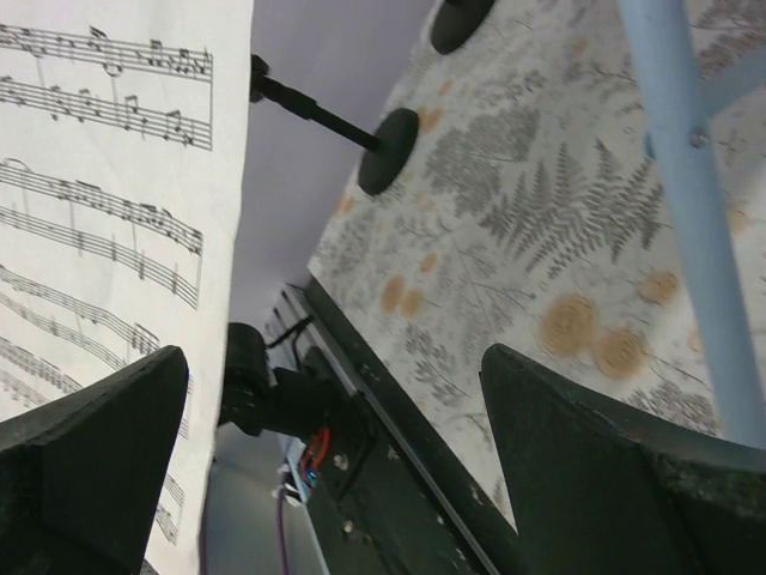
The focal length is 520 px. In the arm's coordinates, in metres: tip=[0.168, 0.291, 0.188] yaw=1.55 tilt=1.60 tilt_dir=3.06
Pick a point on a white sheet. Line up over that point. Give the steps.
White sheet: pixel (68, 101)
Going straight down, the gripper lands at: (707, 487)
Offset right in the picture ≈ -0.013 m
Offset up in the picture ≈ 0.080 m
Picture right, in the arm's axes = (cos(yaw), sin(yaw)) = (cos(1.55), sin(1.55)) = (0.021, 1.000)
Picture up, in the arm's axes = (-sin(yaw), cos(yaw)) = (-1.000, 0.021)
Move = offset right × picture right + offset up × picture up = -0.013 × (0.021, 1.000) + 0.080 × (-1.000, 0.021) = (-0.080, -0.011) m
Target = tip + move = (0.168, 0.291) + (-0.080, -0.011) = (0.088, 0.280) m
Length of the move = √((-0.080)² + (-0.011)²) = 0.081 m
Lined up to begin with (within 0.02 m)? 0.081 ≥ 0.02, so no
